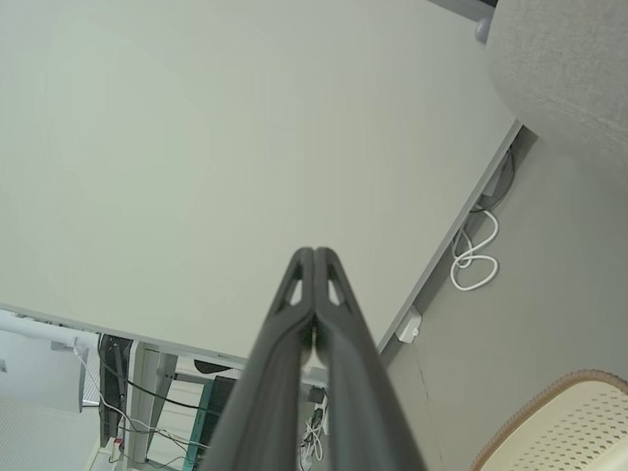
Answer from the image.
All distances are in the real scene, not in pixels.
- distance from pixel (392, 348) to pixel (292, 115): 75.8 centimetres.
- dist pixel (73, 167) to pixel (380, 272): 71.1 centimetres.
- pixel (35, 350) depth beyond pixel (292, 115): 38.4 centimetres.
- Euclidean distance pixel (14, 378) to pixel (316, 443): 110.9 centimetres.
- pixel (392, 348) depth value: 109.4 centimetres.
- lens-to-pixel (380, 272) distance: 88.8 centimetres.
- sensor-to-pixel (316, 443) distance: 147.6 centimetres.
